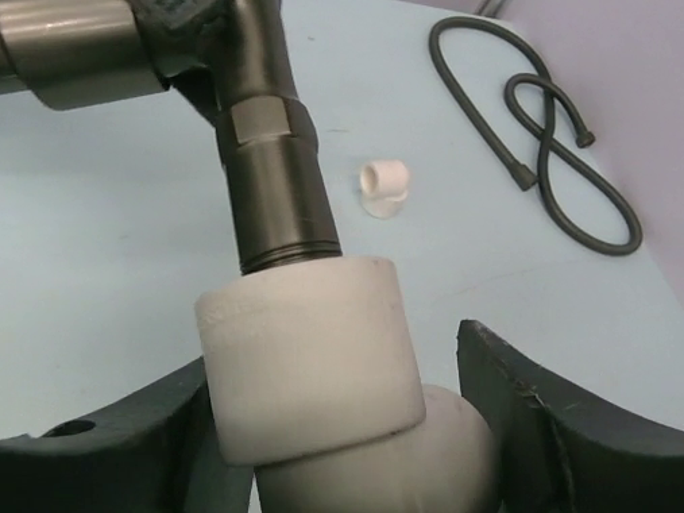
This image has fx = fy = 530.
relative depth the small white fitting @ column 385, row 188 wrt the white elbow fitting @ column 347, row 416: 378 mm
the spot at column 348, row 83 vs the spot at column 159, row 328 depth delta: 215 mm
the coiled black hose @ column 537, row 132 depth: 666 mm
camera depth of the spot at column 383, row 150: 554 mm
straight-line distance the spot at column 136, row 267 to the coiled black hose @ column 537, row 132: 512 mm
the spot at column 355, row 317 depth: 89 mm
